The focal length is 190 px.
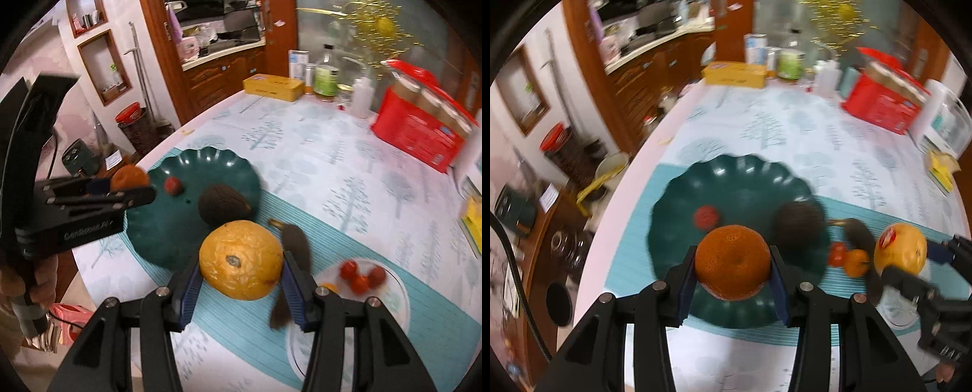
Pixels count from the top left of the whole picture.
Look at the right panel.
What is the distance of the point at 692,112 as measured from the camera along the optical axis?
0.388 meters

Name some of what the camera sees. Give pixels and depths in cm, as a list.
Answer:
- dark avocado [799,223]: 19.2 cm
- dark green scalloped plate [683,193]: 25.8 cm
- small red fruit [705,216]: 22.6 cm

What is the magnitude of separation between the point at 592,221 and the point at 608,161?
1.441 feet

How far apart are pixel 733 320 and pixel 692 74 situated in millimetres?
2307

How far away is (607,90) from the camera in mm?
714

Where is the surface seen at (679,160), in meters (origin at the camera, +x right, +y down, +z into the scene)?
(-0.088, -0.077, 0.312)

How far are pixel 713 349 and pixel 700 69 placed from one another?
7.540 ft

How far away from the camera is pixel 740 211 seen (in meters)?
0.256

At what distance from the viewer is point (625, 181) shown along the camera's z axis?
0.964 feet

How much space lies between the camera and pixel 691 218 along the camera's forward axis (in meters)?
0.249

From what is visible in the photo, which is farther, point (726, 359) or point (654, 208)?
point (654, 208)

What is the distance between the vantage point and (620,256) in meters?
0.228

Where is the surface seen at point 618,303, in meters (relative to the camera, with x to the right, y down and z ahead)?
(-0.052, 0.047, 0.066)

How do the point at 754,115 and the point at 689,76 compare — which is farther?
the point at 689,76

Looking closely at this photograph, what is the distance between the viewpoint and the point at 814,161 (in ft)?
1.026

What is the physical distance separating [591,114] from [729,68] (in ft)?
3.130

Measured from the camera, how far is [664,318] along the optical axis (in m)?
0.064

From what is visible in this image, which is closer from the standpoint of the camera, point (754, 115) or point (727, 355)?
point (727, 355)
